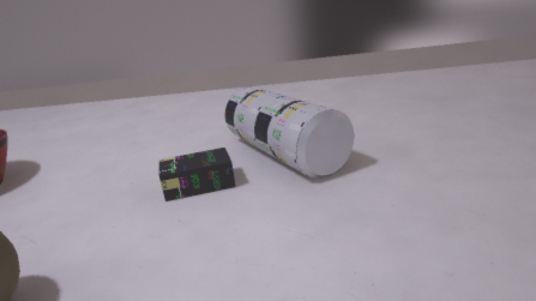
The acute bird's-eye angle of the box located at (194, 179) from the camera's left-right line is 15 degrees.
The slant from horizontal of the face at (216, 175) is 90 degrees.
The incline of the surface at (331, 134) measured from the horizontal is 90 degrees.
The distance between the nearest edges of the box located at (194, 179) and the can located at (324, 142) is 0.029 m.
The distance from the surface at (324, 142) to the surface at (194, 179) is 0.100 m.
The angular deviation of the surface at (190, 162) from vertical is 89 degrees.
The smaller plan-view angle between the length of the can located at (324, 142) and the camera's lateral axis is 59 degrees.
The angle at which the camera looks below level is 22 degrees.
